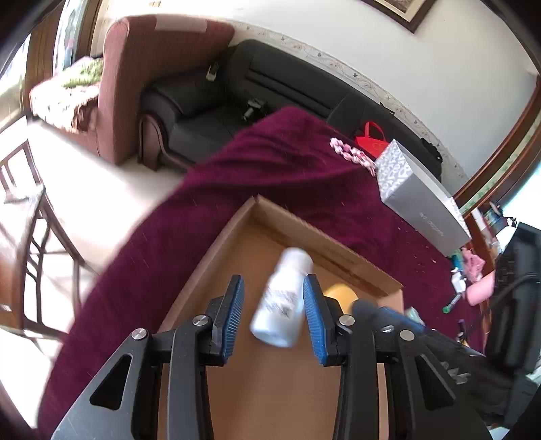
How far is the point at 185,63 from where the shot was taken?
84.8cm

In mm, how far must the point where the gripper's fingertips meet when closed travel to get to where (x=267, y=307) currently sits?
19

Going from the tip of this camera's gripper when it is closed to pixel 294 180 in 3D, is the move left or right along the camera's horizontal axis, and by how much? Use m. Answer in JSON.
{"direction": "right", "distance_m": 0.029}

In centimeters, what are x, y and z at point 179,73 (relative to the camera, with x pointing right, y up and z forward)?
(-53.1, 89.5, 86.2)

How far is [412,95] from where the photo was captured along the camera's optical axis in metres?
1.02

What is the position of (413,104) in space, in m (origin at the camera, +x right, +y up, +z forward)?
(1.051, 0.925, 1.058)

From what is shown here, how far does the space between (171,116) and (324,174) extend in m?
0.91

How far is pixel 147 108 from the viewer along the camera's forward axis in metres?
0.81

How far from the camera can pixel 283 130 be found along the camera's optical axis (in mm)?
358

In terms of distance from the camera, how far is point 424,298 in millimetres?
274

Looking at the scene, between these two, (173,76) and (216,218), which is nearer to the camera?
(216,218)

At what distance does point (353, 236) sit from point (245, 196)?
0.16 meters

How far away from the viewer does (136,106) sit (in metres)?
0.79

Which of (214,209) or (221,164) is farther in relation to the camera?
(221,164)

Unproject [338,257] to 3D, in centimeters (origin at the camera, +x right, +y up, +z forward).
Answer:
(6.8, -2.9, 19.9)

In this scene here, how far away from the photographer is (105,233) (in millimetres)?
769

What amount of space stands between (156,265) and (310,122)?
473mm

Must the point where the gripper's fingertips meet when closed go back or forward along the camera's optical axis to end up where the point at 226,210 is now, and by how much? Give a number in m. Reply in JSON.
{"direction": "forward", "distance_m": 0.066}

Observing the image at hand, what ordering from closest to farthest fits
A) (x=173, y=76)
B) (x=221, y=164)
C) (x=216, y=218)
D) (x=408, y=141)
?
(x=216, y=218), (x=221, y=164), (x=173, y=76), (x=408, y=141)

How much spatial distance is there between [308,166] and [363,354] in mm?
295

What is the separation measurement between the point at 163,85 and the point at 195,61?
34.0 cm

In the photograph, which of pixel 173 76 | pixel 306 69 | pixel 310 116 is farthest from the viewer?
pixel 306 69

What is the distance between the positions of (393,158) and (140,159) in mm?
1306

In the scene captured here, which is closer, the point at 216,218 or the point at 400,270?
the point at 216,218

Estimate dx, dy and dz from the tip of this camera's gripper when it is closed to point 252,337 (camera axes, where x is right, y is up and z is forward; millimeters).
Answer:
(-14, -48, 13)

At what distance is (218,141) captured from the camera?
0.87 m

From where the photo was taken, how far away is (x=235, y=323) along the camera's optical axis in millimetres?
84
